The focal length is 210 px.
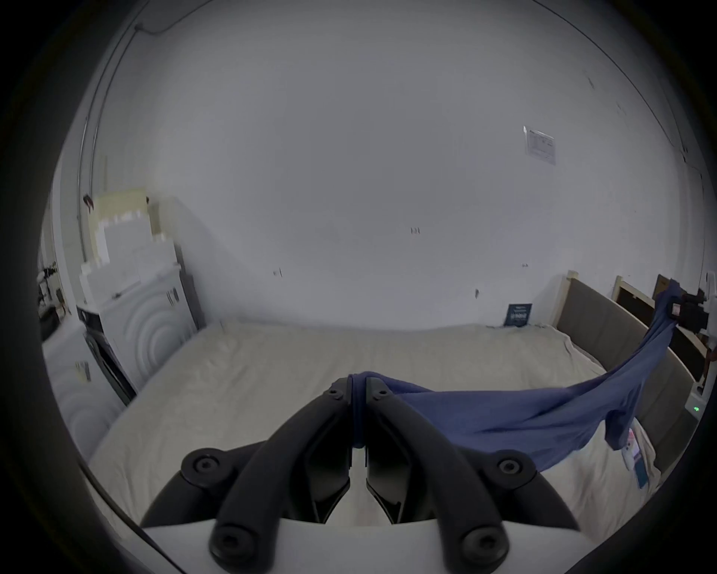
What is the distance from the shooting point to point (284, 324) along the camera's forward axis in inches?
43.31

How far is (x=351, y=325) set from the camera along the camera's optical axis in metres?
1.064

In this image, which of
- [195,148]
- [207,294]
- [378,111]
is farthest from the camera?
[207,294]

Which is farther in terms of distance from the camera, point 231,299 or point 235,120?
point 231,299

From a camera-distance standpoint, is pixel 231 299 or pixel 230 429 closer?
pixel 230 429

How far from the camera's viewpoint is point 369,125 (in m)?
0.708

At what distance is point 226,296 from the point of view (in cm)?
107.6

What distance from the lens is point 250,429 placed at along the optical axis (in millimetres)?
477

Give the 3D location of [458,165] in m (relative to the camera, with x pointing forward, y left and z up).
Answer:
(0.739, -0.424, 0.519)

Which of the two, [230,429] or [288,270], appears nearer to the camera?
[230,429]

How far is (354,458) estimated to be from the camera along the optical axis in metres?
0.418

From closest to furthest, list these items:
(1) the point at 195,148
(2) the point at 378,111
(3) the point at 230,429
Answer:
(3) the point at 230,429 < (2) the point at 378,111 < (1) the point at 195,148

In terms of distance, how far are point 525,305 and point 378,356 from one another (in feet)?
2.897

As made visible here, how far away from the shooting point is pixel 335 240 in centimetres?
91.3

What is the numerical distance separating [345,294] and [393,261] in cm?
27.4

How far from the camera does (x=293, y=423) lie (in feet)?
0.217

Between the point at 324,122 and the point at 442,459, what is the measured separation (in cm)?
102.0

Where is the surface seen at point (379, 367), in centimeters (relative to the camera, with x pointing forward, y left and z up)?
(75.4, -7.8, -29.9)

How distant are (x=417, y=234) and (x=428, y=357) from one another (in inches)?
20.38

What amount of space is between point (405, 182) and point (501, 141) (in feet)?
1.720

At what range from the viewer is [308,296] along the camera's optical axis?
3.370 feet

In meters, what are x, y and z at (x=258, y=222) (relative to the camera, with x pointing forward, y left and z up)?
(0.905, 0.480, 0.309)

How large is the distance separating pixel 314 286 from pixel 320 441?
96.5cm
